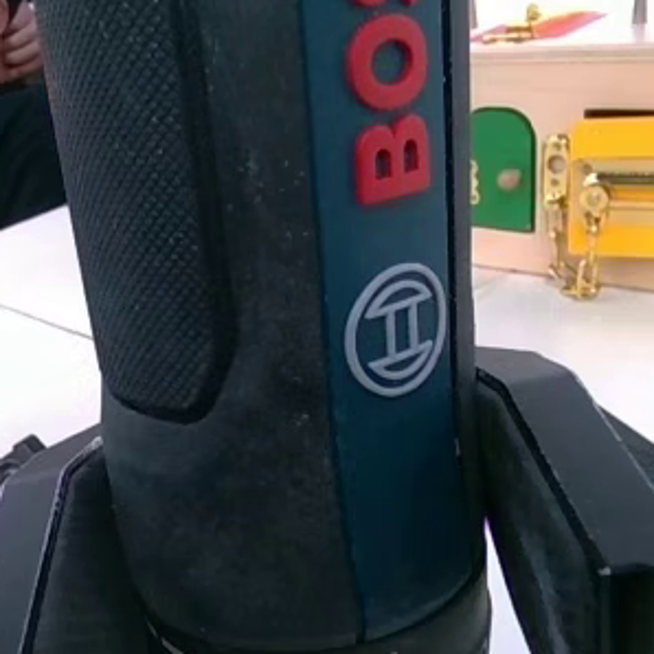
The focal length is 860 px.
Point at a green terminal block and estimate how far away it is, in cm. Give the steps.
Pixel: (501, 132)
Endpoints: (503, 108), (503, 229)
Size in the image = 229 − 108 = 121 px
Real size ≈ 6.2 cm
Depth = focal length × real size / size in the image = 860 × 6.2 / 121 = 44.1 cm
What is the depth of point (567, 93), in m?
0.407
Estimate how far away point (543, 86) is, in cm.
41.3
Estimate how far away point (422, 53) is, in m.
0.064
